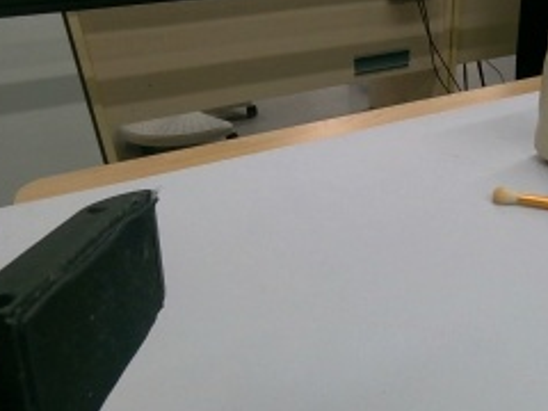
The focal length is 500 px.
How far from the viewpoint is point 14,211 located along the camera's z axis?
1.321 ft

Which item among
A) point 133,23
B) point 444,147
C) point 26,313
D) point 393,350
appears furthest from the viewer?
point 133,23

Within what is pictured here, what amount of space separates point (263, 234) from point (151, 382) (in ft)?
0.416

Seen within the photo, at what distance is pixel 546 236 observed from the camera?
0.296m

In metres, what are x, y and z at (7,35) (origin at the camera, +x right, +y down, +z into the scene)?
(-0.621, -0.403, 1.236)

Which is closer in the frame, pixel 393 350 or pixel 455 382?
pixel 455 382

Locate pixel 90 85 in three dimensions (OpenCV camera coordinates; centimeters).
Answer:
(-47.6, -31.7, 135.8)

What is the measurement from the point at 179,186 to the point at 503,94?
1.401ft

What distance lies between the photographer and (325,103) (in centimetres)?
237.9

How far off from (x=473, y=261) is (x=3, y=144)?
1.334 meters

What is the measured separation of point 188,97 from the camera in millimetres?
1473

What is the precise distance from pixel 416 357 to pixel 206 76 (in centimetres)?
133.8

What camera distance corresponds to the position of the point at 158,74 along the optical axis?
1.417m

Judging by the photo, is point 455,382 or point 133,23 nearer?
point 455,382

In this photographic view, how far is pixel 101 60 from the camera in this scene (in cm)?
135.4

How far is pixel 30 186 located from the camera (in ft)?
1.600

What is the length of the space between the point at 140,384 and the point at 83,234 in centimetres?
18.0

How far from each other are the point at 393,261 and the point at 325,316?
61 mm

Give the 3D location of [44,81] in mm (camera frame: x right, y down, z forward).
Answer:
(-568, -314, 1308)

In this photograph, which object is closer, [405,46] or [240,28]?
[240,28]

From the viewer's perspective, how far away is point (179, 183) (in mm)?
419

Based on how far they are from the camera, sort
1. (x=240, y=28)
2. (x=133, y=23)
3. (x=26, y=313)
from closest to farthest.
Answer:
1. (x=26, y=313)
2. (x=133, y=23)
3. (x=240, y=28)

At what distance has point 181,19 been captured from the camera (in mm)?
1365
